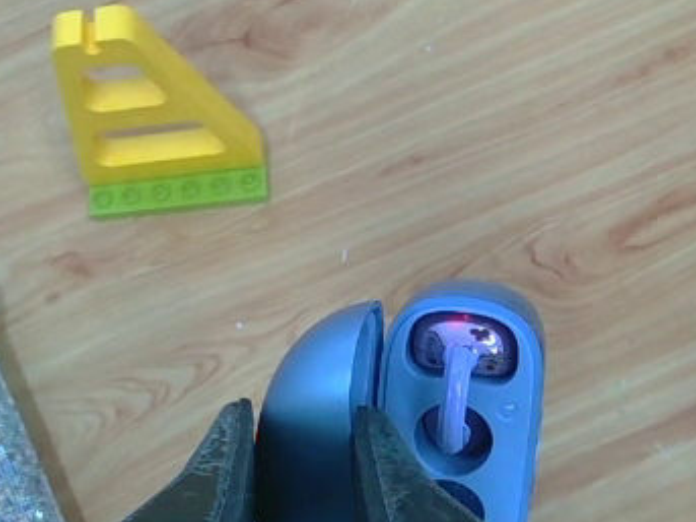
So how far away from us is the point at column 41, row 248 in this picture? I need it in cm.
46.9
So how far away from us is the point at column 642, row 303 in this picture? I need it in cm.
43.1
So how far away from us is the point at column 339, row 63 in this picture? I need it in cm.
49.0
